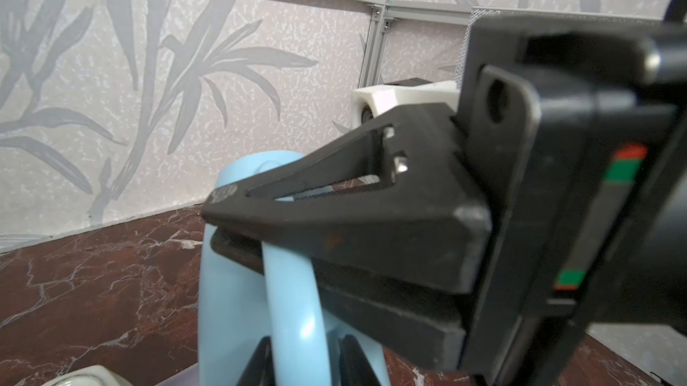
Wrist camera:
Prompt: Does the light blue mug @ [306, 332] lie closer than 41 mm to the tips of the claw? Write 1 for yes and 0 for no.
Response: 1

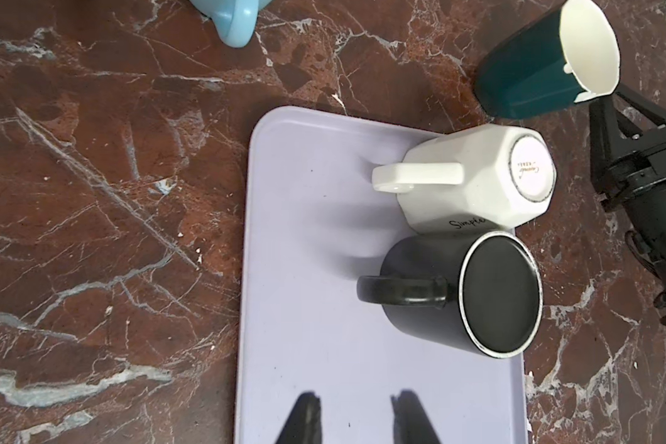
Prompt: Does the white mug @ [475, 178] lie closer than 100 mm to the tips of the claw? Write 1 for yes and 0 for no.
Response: 0

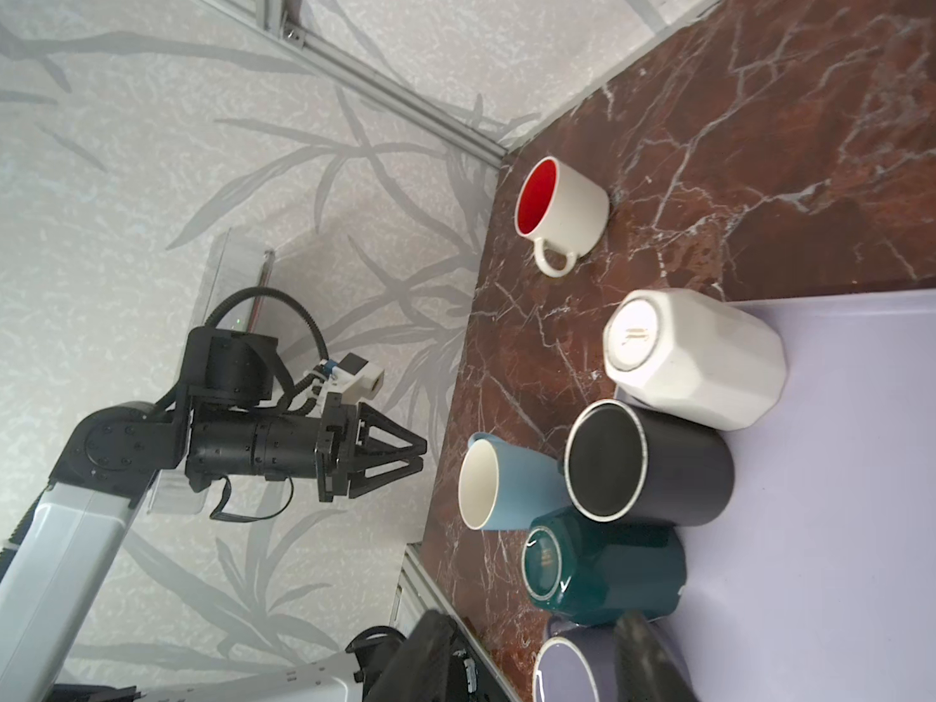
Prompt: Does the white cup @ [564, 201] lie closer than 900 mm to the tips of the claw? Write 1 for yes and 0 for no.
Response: 1

